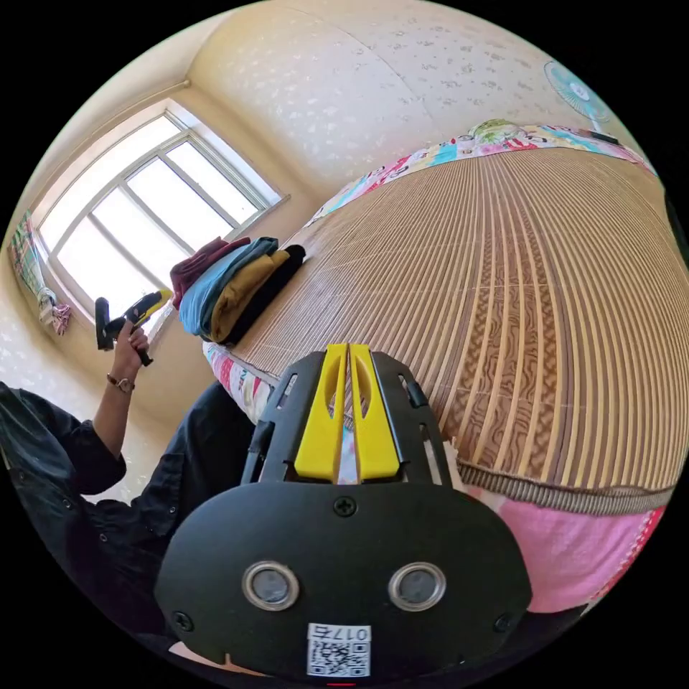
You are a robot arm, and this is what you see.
For pixel (207,212) versus pixel (253,285), the deeper object is pixel (207,212).
Pixel (263,285) appears at a camera distance of 0.7 meters.
Pixel (212,219) has a depth from the camera of 1.9 meters.
